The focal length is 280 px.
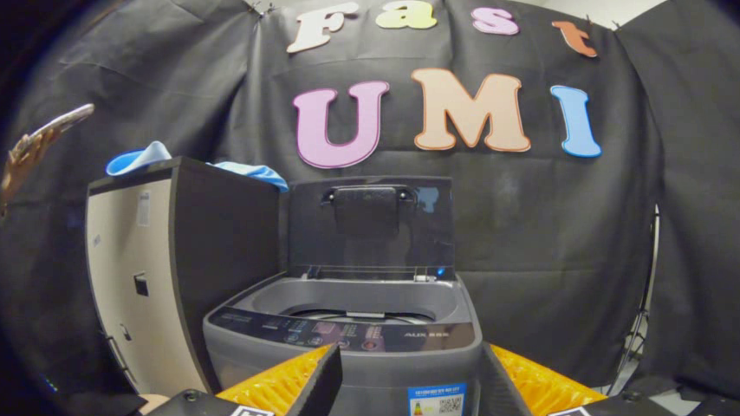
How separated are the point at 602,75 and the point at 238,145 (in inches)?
52.24

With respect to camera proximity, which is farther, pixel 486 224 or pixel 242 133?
pixel 242 133

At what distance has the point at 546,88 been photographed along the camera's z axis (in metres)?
0.726

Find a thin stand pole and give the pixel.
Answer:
(647,288)

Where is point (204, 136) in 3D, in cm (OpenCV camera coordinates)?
(-54.1, -27.4, 77.8)

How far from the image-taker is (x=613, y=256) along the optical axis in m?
0.646

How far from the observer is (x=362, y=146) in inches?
31.68

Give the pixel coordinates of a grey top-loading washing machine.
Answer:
(370,400)

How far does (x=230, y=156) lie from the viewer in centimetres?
86.0

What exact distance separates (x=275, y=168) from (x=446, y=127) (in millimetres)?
530

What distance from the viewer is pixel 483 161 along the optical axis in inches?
29.32

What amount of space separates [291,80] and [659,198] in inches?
54.01

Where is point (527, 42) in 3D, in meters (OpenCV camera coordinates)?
(0.520, -0.728, 0.751)

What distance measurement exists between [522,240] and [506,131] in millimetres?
371

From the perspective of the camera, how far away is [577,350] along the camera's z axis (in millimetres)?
643

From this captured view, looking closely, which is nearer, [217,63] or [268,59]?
[217,63]

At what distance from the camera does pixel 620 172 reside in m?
0.648

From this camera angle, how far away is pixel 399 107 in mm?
794

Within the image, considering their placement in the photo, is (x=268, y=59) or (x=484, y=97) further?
(x=268, y=59)
